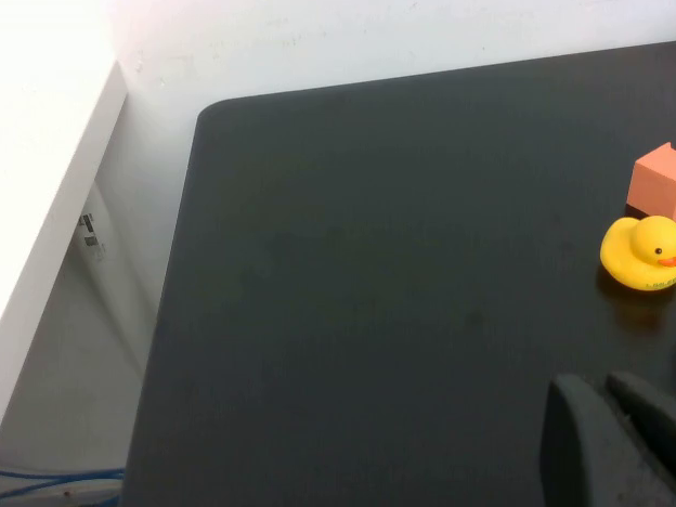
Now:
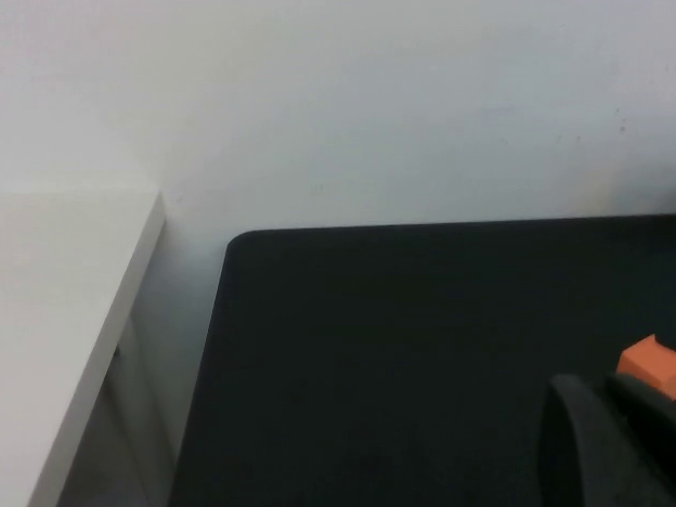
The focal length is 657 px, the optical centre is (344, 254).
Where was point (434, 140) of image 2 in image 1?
out of view
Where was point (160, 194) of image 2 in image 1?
[118, 61]
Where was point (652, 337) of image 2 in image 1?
[668, 145]
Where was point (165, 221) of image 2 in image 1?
[126, 94]
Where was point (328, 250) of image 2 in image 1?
[308, 108]
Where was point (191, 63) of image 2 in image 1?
out of view
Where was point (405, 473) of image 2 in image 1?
[405, 304]
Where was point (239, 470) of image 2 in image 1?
[225, 318]
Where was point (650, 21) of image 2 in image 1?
out of view
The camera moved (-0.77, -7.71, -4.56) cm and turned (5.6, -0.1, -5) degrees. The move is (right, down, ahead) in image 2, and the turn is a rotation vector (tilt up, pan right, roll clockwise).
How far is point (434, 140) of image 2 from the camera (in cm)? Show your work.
Same point in image 1: out of view, so can't triangulate
Depth: about 67.2 cm
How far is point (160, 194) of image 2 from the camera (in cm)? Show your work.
Same point in image 1: (118, 61)
Lens distortion: small
Without the rotation = (118, 61) rotated by (-5.6, 0.1, 5) degrees = (139, 111)
Shift in y = 111 - 194 = -83 px
Pixels from centre = 111 - 254 = -143 px
Depth = (focal length * move down - pixels from centre * move ahead) / shift = (657 * (-7.71) - (-143) * (-4.56)) / (-83) = (-5065.47 - 652.08) / (-83) = -5717.55 / (-83) = 68.9 cm
